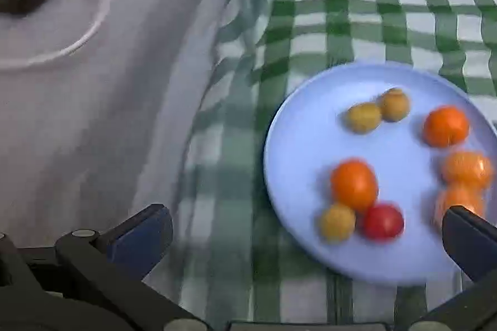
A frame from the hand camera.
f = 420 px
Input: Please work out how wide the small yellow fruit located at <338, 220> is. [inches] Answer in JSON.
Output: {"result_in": 1.1}
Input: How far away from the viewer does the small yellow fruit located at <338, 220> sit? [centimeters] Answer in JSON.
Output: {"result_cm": 28.3}
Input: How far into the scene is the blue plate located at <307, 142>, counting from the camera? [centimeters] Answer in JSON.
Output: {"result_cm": 33.3}
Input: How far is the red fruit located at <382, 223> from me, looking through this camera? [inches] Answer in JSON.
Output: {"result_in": 11.1}
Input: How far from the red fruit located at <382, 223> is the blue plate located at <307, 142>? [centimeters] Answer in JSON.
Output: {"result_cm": 9.1}
